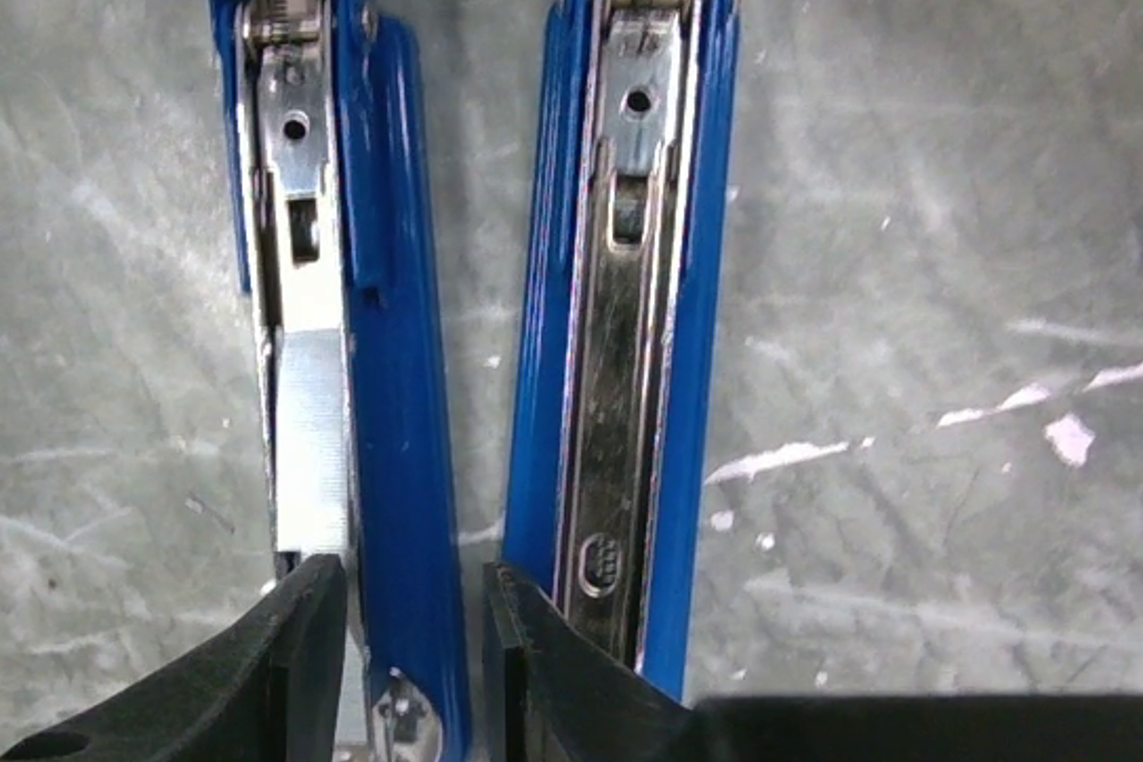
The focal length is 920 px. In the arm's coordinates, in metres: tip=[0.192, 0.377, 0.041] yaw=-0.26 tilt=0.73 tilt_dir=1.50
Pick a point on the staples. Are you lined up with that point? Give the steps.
Staples: pixel (310, 449)
Going straight down, the gripper lands at: (438, 546)
Offset right in the picture ≈ -0.017 m
Offset up in the picture ≈ 0.020 m
Picture right, in the arm's axes = (cos(yaw), sin(yaw)) = (cos(-0.26), sin(-0.26)) = (0.966, -0.257)
Picture up, in the arm's axes = (-sin(yaw), cos(yaw)) = (0.257, 0.966)
Move = offset right × picture right + offset up × picture up = -0.017 × (0.966, -0.257) + 0.020 × (0.257, 0.966) = (-0.011, 0.024) m
New position = tip + move = (0.192, 0.377) + (-0.011, 0.024) = (0.181, 0.401) m
Distance to move = √((-0.011)² + 0.024²) = 0.026 m
Lined up (within 0.02 m)? 0.026 ≥ 0.02, so no
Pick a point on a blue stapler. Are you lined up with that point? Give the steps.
Blue stapler: pixel (403, 386)
Going straight down, the gripper lands at: (438, 546)
Offset right in the picture ≈ -0.006 m
Offset up in the picture ≈ 0.030 m
Picture right, in the arm's axes = (cos(yaw), sin(yaw)) = (cos(-0.26), sin(-0.26)) = (0.966, -0.257)
Picture up, in the arm's axes = (-sin(yaw), cos(yaw)) = (0.257, 0.966)
Move = offset right × picture right + offset up × picture up = -0.006 × (0.966, -0.257) + 0.030 × (0.257, 0.966) = (0.002, 0.031) m
New position = tip + move = (0.192, 0.377) + (0.002, 0.031) = (0.194, 0.408) m
Distance to move = √(0.002² + 0.031²) = 0.031 m
Lined up (within 0.02 m)? 0.031 ≥ 0.02, so no
